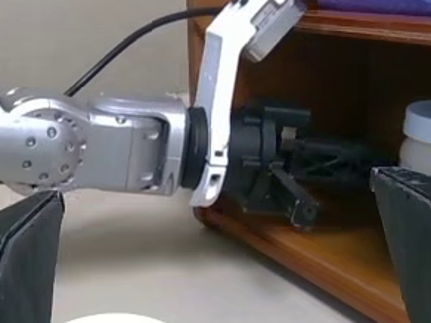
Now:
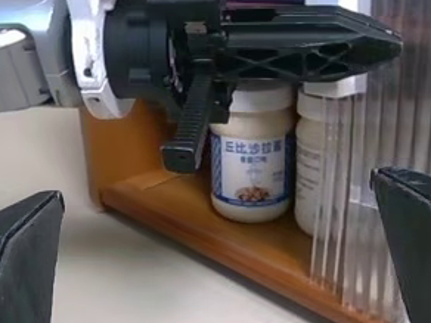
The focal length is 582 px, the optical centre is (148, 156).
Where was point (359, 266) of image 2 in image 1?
out of view
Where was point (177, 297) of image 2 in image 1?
out of view
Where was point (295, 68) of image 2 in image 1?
moved
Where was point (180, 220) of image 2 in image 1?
[295, 249]
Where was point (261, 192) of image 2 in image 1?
hidden
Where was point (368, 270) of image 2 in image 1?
out of view
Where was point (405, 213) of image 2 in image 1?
on the gripper
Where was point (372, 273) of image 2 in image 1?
out of view
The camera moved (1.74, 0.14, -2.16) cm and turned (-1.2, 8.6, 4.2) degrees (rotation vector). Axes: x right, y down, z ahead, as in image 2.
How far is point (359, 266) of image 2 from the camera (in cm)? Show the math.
Same point in image 1: out of view, so can't triangulate
Estimated depth ≈ 27.8 cm
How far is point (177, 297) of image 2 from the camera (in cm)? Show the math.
Same point in image 1: out of view, so can't triangulate
Estimated depth ≈ 33.7 cm
